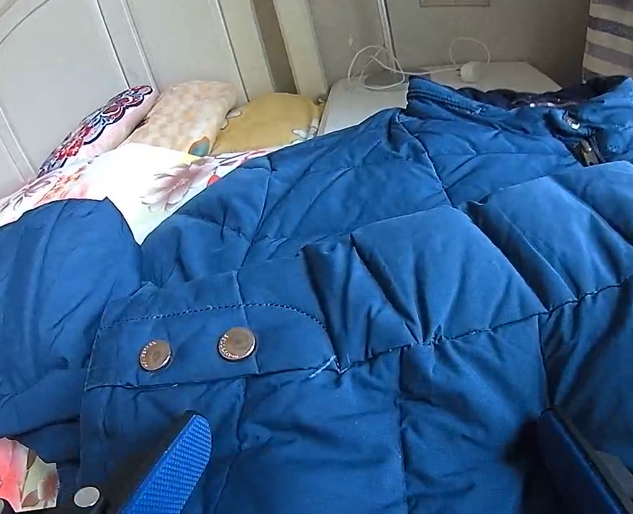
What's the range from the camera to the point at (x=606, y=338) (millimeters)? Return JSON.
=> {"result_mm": 95}
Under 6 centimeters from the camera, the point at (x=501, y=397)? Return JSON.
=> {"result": false}
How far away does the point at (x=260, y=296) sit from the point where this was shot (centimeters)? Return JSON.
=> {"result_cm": 13.6}
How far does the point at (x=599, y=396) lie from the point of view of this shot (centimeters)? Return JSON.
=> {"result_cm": 8.6}
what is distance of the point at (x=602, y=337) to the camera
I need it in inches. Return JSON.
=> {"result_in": 3.8}
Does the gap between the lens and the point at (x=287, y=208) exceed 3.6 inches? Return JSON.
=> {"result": true}
